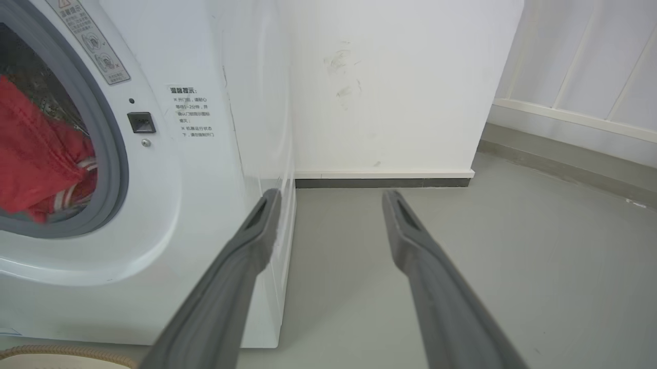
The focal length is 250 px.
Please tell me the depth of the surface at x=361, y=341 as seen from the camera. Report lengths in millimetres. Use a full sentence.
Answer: The surface at x=361, y=341 has a depth from the camera of 531 mm.
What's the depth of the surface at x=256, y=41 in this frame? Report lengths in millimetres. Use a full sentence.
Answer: From where the picture was taken, the surface at x=256, y=41 is about 341 mm away.
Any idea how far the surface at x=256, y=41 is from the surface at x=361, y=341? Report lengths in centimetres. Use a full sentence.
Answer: The distance from the surface at x=256, y=41 to the surface at x=361, y=341 is 58.7 cm.
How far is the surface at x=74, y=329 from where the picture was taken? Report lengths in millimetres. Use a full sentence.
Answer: The surface at x=74, y=329 has a depth from the camera of 457 mm.
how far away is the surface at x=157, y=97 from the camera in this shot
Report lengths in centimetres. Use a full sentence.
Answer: The surface at x=157, y=97 lies at roughly 22.7 cm from the camera.
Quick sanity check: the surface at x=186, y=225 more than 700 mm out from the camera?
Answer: no
